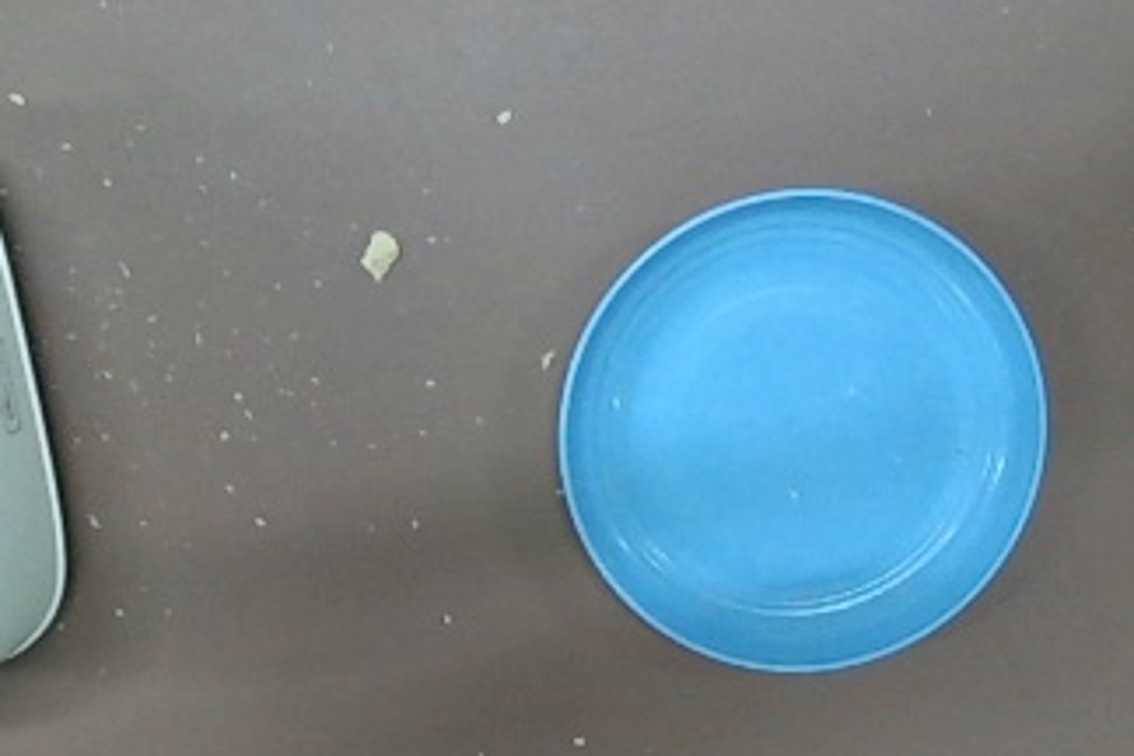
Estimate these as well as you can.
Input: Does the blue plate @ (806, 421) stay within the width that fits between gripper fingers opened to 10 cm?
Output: No
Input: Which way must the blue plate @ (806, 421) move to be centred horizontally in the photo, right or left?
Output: Left
